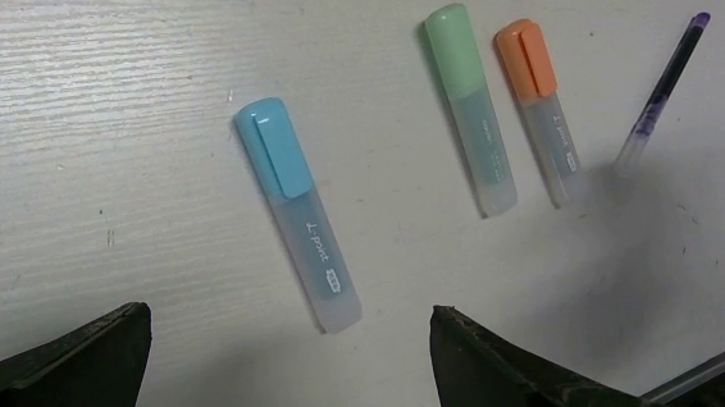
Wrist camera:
from the fingertips, is the blue marker at (x=296, y=211) under 5cm away
Answer yes or no. -> No
